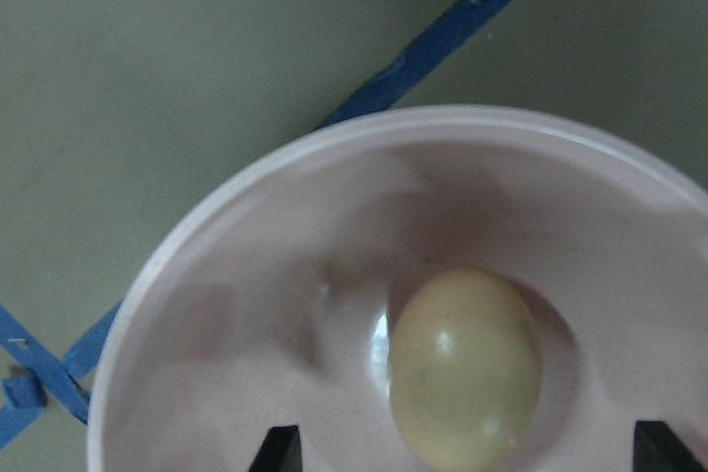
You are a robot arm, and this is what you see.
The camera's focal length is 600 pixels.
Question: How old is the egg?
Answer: Can't tell from the photo.

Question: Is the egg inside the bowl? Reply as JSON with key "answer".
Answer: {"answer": "yes"}

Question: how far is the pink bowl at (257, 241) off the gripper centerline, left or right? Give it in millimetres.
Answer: It comes to 49 millimetres left.

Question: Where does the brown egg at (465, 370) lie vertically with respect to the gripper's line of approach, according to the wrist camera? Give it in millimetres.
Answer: About 24 millimetres up.

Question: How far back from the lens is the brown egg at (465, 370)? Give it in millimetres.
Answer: About 148 millimetres from the camera.

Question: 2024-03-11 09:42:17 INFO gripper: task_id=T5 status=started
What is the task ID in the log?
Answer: The task ID is T5.

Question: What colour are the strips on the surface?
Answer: The strips on the surface are blue.

